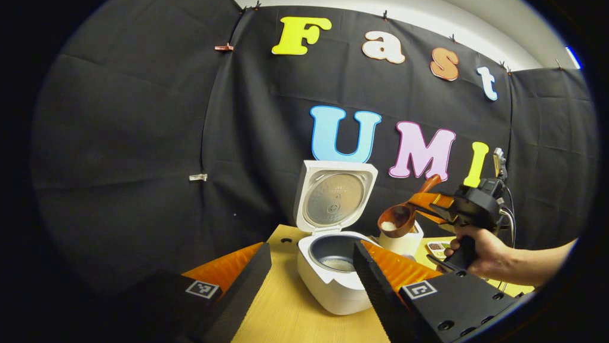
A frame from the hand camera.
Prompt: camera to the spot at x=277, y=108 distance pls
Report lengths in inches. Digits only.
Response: 33.7

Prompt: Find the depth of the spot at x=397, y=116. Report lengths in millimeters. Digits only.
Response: 822

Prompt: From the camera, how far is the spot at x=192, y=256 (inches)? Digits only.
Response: 31.2

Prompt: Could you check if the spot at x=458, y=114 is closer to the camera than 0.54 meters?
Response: No.

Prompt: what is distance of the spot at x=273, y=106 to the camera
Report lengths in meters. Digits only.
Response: 0.853

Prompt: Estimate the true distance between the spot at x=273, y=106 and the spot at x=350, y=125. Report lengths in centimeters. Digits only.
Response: 38.4

